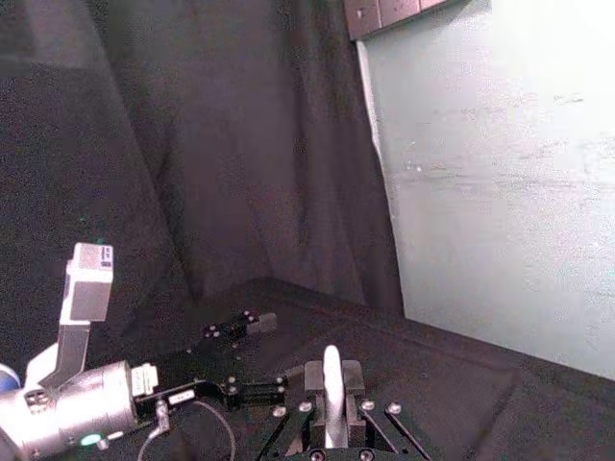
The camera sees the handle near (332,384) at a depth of 14 cm.
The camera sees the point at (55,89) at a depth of 60 cm.
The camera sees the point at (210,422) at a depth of 45 cm.
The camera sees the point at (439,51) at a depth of 71 cm.
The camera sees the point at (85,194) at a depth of 65 cm.
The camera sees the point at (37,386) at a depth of 28 cm.
